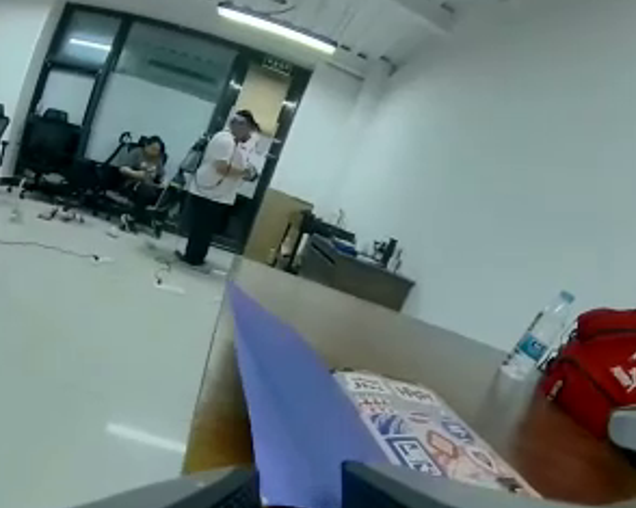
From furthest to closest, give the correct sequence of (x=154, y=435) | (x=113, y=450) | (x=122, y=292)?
1. (x=122, y=292)
2. (x=154, y=435)
3. (x=113, y=450)

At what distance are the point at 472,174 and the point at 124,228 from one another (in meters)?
3.284

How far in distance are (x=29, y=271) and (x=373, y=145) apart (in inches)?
121.75

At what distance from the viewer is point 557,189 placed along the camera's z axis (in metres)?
1.133

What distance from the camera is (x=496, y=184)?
147.1 centimetres

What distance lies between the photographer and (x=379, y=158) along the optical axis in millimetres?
2972

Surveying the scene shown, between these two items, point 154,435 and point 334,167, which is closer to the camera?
point 154,435

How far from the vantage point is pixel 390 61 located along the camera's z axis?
3.631 meters

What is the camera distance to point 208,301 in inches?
88.36

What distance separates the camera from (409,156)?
2.412 metres

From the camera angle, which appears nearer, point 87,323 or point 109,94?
point 87,323

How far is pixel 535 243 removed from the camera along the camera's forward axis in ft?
3.772

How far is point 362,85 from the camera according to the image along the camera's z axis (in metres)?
3.913

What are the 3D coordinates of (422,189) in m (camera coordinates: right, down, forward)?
(0.666, -0.422, 2.076)

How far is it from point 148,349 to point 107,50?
4.127 m

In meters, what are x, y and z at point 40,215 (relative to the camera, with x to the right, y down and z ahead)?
(-2.715, -0.494, 2.634)

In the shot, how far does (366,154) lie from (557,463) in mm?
3306

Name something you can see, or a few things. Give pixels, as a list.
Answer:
- blue cover (288, 392)
